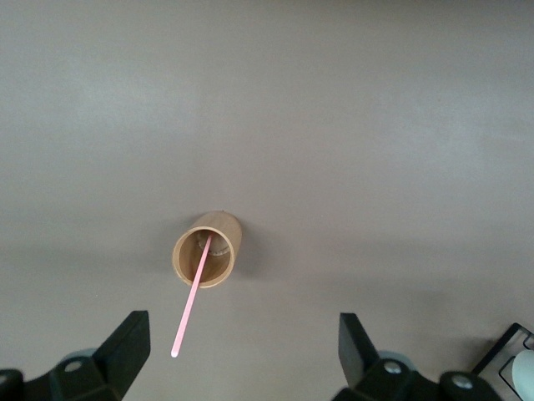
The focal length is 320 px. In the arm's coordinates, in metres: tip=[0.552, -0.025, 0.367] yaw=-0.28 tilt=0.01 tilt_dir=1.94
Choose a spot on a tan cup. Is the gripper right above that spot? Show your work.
Tan cup: pixel (221, 225)
Where the gripper would land: (261, 213)
Error right in the picture ≈ -0.054 m
Error up in the picture ≈ -0.004 m
Picture right, in the arm's axes = (cos(yaw), sin(yaw)) = (cos(-0.28), sin(-0.28)) = (0.961, -0.276)
Picture up, in the arm's axes = (-sin(yaw), cos(yaw)) = (0.276, 0.961)
Move = error right * picture right + error up * picture up = -0.054 * (0.961, -0.276) + (-0.004) * (0.276, 0.961) = (-0.053, 0.011) m
Target = tip + move = (0.552, -0.025) + (-0.053, 0.011) = (0.499, -0.014) m
Distance to move = sqrt((-0.053)^2 + 0.011^2) = 0.054 m
Lined up (within 0.02 m)? 0.054 >= 0.02, so no
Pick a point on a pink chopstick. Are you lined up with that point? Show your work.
Pink chopstick: pixel (182, 326)
Where the gripper would land: (261, 213)
Error right in the picture ≈ -0.089 m
Error up in the picture ≈ -0.103 m
Picture right, in the arm's axes = (cos(yaw), sin(yaw)) = (cos(-0.28), sin(-0.28)) = (0.961, -0.276)
Picture up, in the arm's axes = (-sin(yaw), cos(yaw)) = (0.276, 0.961)
Move = error right * picture right + error up * picture up = -0.089 * (0.961, -0.276) + (-0.103) * (0.276, 0.961) = (-0.114, -0.074) m
Target = tip + move = (0.552, -0.025) + (-0.114, -0.074) = (0.438, -0.099) m
Distance to move = sqrt((-0.114)^2 + (-0.074)^2) = 0.136 m
Lined up (within 0.02 m)? 0.136 >= 0.02, so no
